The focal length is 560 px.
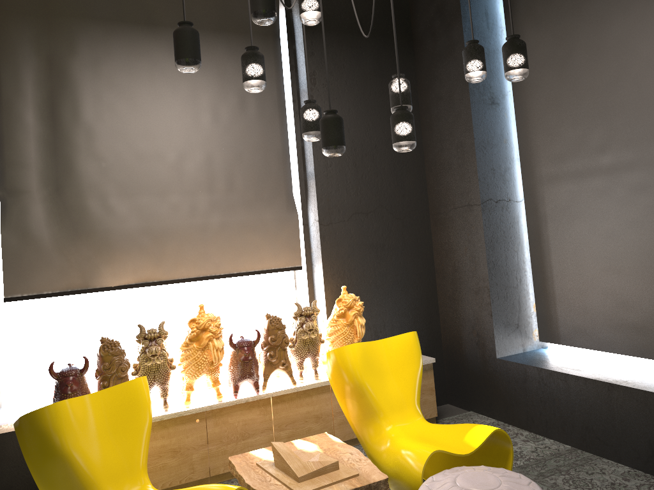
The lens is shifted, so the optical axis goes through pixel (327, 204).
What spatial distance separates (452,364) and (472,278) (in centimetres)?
85

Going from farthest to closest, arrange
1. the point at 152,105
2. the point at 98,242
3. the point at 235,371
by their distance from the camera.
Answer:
the point at 152,105 > the point at 98,242 > the point at 235,371

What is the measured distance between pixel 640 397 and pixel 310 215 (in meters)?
2.65

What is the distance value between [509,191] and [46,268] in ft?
11.7

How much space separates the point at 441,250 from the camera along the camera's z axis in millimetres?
4957

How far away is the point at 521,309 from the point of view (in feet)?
15.0

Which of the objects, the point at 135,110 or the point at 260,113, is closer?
the point at 135,110

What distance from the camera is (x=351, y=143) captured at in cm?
480

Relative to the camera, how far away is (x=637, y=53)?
369cm

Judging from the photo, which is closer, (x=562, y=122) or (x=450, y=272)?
(x=562, y=122)

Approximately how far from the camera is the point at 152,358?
3.51 metres

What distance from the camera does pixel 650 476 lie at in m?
3.28

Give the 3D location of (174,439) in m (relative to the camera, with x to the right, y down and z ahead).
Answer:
(-0.97, 1.50, 3.58)

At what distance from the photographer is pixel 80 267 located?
13.1ft

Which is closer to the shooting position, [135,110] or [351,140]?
[135,110]

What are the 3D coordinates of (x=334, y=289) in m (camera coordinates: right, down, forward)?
(0.07, 0.70, 4.61)

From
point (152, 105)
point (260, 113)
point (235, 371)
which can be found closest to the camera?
point (235, 371)

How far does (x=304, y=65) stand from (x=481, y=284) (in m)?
2.30

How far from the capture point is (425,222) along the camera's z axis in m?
5.05

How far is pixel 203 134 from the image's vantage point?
14.7ft

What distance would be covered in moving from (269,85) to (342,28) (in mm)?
817

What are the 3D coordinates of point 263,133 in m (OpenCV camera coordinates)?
(-0.53, -0.59, 4.70)

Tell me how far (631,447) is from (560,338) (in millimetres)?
1067
